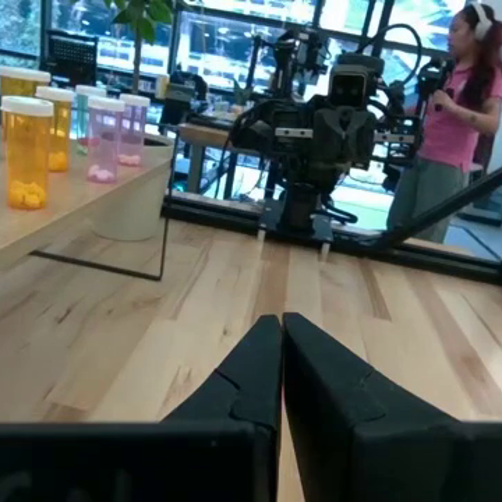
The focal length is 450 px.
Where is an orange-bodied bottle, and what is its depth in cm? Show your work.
Location: (27, 112)
Opposite edges: (27, 98), (27, 208)
Size in pixels = 208 - 98 = 110 px
True size ≈ 6.3 cm
Depth = focal length * true size / size in pixels = 450 * 6.3 / 110 = 25.8 cm
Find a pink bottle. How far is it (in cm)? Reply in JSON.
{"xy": [103, 109], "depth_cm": 33.2}
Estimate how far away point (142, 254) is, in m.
0.609
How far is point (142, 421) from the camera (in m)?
0.329
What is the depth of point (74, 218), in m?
0.283
